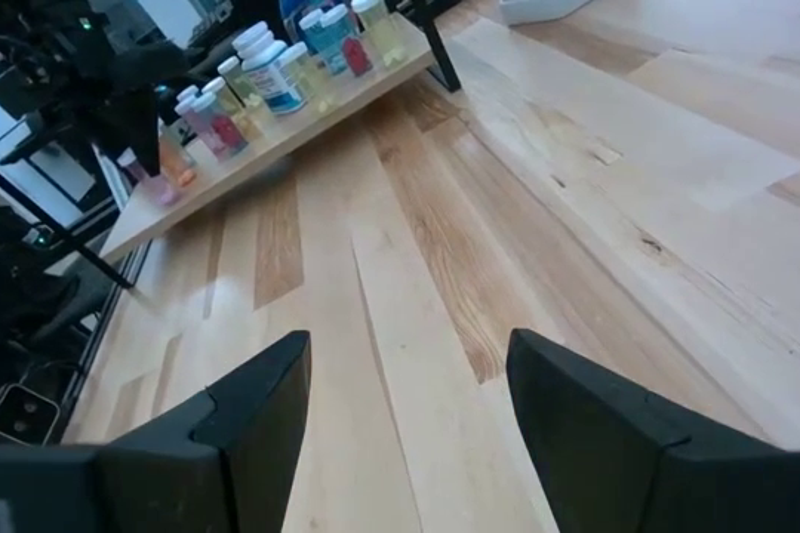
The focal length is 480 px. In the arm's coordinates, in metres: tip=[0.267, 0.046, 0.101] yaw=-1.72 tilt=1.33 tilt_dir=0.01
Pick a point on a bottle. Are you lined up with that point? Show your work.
Bottle: pixel (378, 21)
Going straight down, the gripper lands: below the image
Offset right in the image: about -0.002 m
Offset up in the image: about 0.395 m
Image right, in the arm's axes = (cos(yaw), sin(yaw)) = (cos(-1.72), sin(-1.72)) = (-0.149, -0.989)
Image up, in the arm's axes = (-sin(yaw), cos(yaw)) = (0.989, -0.149)
Move = offset right * image right + offset up * image up = -0.002 * (-0.149, -0.989) + 0.395 * (0.989, -0.149) = (0.391, -0.057) m
New position = tip + move = (0.267, 0.046) + (0.391, -0.057) = (0.658, -0.011) m
Distance to move = sqrt(0.391^2 + (-0.057)^2) = 0.395 m
Lined up (within 0.02 m)? 0.395 >= 0.02, so no
